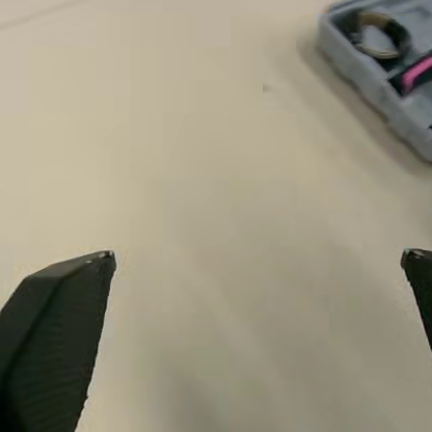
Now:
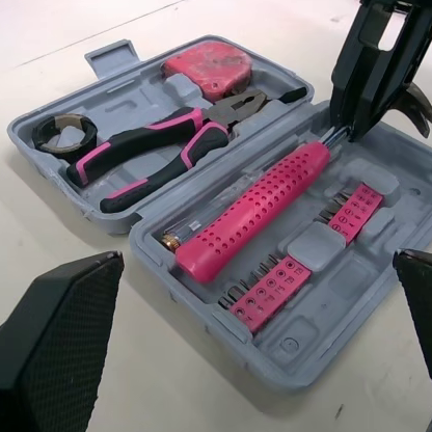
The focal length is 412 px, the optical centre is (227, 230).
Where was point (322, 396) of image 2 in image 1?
out of view
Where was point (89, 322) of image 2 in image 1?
on the gripper
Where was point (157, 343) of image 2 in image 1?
out of view
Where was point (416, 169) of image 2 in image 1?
out of view
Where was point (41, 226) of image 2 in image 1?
[354, 136]
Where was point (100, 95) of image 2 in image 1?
out of view
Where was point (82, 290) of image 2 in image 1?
on the gripper
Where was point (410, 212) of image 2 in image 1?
out of view
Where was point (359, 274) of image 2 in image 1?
out of view
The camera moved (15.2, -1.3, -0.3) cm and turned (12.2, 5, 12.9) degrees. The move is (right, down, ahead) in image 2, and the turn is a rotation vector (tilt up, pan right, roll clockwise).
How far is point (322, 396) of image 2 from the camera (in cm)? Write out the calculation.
In image 1: out of view, so can't triangulate
Estimated depth ≈ 18.2 cm
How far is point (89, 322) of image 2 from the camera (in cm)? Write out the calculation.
In image 1: it moves with the camera, so can't triangulate
Estimated depth ≈ 8.2 cm
